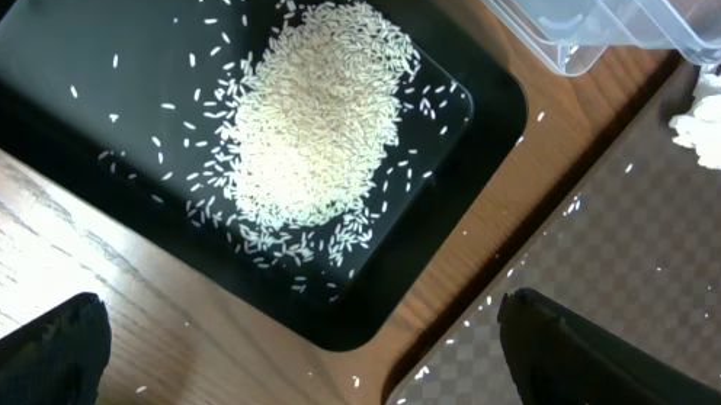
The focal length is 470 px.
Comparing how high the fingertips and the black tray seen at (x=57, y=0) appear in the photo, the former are lower.
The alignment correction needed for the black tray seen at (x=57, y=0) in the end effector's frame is 13 centimeters to the left and 3 centimeters up.
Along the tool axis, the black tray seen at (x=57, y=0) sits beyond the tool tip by 18 centimeters.
